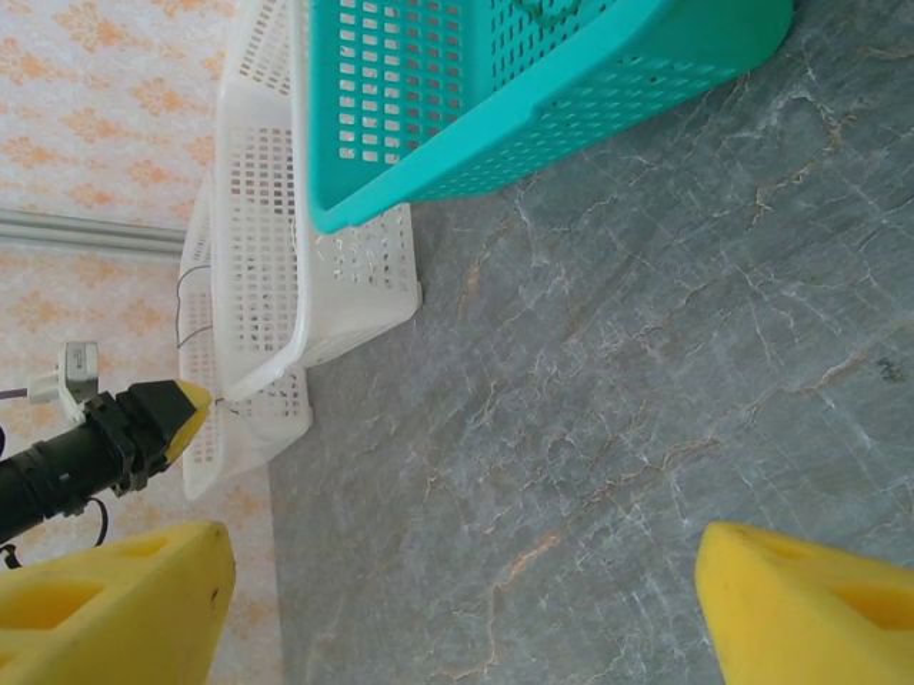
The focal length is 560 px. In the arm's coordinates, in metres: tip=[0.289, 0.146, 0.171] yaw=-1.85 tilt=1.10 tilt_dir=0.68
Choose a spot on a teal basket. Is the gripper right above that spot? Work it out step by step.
Teal basket: pixel (446, 99)
Going straight down, the gripper lands at: (883, 469)
Gap right in the image ≈ -0.211 m
Gap up in the image ≈ 0.208 m
Image right, in the arm's axes = (cos(yaw), sin(yaw)) = (cos(-1.85), sin(-1.85)) = (-0.276, -0.961)
Image up, in the arm's axes = (-sin(yaw), cos(yaw)) = (0.961, -0.276)
Move = gap right * image right + gap up * image up = -0.211 * (-0.276, -0.961) + 0.208 * (0.961, -0.276) = (0.258, 0.145) m
Goal = tip + move = (0.289, 0.146) + (0.258, 0.145) = (0.547, 0.291) m
Length of the move = sqrt(0.258^2 + 0.145^2) = 0.296 m
Lined up (within 0.02 m)? 0.296 >= 0.02, so no
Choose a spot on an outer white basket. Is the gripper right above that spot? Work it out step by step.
Outer white basket: pixel (303, 296)
Going straight down, the gripper lands at: (883, 469)
Gap right in the image ≈ -0.244 m
Gap up in the image ≈ 0.080 m
Image right, in the arm's axes = (cos(yaw), sin(yaw)) = (cos(-1.85), sin(-1.85)) = (-0.276, -0.961)
Image up, in the arm's axes = (-sin(yaw), cos(yaw)) = (0.961, -0.276)
Move = gap right * image right + gap up * image up = -0.244 * (-0.276, -0.961) + 0.080 * (0.961, -0.276) = (0.144, 0.212) m
Goal = tip + move = (0.289, 0.146) + (0.144, 0.212) = (0.433, 0.358) m
Length of the move = sqrt(0.144^2 + 0.212^2) = 0.256 m
Lined up (within 0.02 m)? 0.256 >= 0.02, so no
